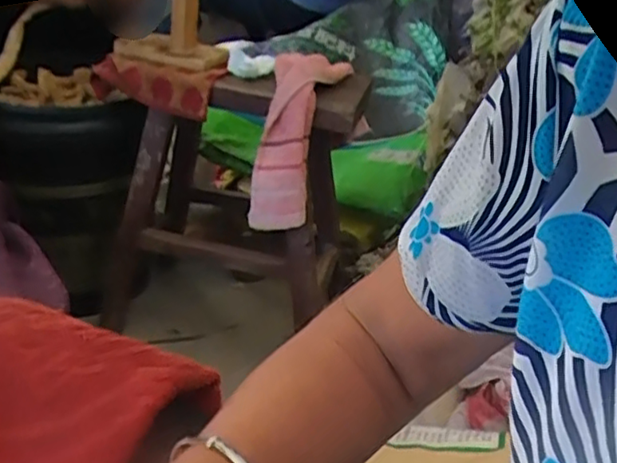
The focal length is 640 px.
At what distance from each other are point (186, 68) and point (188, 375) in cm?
56.0

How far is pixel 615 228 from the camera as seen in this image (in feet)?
0.75

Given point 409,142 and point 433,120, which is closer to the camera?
point 433,120

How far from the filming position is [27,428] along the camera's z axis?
344 millimetres

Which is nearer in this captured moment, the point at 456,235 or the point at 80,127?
the point at 456,235

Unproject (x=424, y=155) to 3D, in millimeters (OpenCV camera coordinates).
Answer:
(208, -137, 1152)

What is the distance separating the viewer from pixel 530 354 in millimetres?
264

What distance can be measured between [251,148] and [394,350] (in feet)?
2.84

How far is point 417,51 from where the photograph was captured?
55.72 inches

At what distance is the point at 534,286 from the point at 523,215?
0.105ft

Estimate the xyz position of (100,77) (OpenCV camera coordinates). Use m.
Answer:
(-0.275, -0.205, 0.851)

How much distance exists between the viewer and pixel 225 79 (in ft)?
2.78

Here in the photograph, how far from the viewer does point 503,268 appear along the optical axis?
0.933 ft

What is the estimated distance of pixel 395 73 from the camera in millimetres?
1388

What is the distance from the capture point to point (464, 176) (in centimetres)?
29.7

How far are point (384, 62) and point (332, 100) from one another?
637 millimetres

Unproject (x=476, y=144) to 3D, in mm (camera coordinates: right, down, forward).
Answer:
(78, -40, 298)

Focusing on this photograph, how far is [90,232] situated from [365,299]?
702mm

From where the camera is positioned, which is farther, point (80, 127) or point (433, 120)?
point (433, 120)

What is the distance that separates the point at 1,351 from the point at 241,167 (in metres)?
0.87

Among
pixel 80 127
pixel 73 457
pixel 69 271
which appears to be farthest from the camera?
pixel 69 271

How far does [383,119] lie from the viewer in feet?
4.31

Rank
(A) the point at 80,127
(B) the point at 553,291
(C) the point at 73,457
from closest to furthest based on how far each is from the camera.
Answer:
(B) the point at 553,291, (C) the point at 73,457, (A) the point at 80,127
